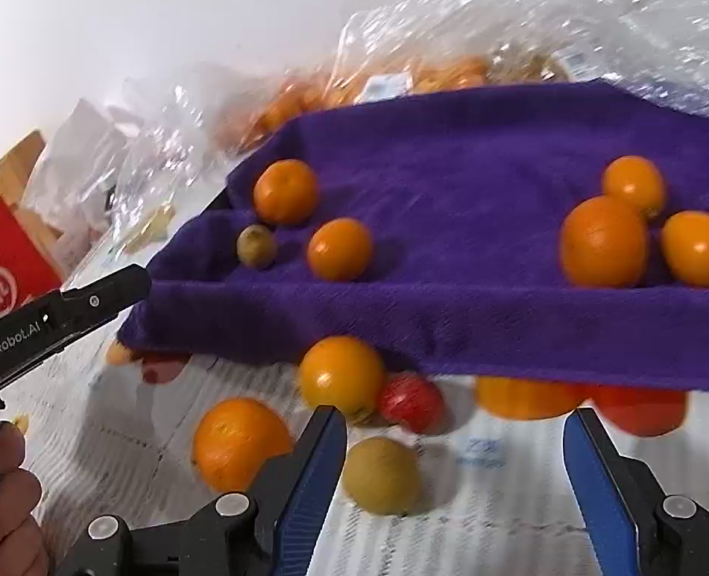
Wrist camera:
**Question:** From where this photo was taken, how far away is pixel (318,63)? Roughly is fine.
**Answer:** 52 centimeters

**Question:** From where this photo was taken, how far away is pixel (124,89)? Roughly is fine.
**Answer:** 38 centimeters

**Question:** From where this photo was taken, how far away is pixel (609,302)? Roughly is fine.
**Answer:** 13 centimeters

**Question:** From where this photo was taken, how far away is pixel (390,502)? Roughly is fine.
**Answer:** 14 centimeters

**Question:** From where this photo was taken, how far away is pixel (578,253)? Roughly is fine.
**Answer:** 16 centimeters

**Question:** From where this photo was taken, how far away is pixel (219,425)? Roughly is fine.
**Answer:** 16 centimeters

